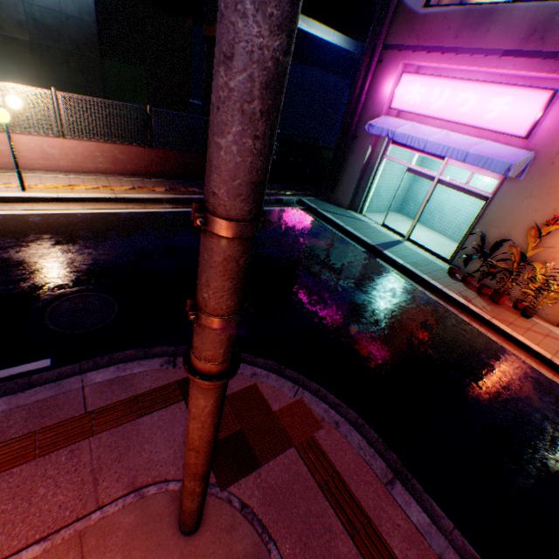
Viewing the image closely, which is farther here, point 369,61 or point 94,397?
point 369,61

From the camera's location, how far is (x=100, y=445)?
3.06 m

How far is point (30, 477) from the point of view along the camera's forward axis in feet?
8.91

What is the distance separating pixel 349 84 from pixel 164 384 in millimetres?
60423

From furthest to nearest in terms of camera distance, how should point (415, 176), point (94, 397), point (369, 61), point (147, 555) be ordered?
point (415, 176)
point (369, 61)
point (94, 397)
point (147, 555)

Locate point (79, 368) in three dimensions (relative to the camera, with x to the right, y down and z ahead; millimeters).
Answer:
(-2827, 1250, 3941)

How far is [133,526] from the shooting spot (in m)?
2.60

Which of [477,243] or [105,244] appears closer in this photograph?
[105,244]

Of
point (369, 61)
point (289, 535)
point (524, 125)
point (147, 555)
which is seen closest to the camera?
point (147, 555)

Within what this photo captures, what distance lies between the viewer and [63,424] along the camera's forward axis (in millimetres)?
3150

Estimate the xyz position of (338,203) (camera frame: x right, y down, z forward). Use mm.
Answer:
(2703, -3503, 12812)

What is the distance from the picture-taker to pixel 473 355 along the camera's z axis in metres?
6.18

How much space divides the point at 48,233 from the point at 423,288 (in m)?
9.85

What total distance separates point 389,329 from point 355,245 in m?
4.27

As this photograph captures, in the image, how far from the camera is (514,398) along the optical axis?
5367 millimetres

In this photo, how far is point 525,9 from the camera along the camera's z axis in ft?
22.9

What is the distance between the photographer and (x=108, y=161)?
9.38m

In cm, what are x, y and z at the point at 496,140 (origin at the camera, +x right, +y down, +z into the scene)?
(642, -412, 827)

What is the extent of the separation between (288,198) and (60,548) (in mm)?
11457

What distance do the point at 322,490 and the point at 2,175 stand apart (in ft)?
36.0

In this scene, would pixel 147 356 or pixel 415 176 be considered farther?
pixel 415 176

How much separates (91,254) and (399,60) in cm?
1138

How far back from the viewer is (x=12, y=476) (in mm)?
2693
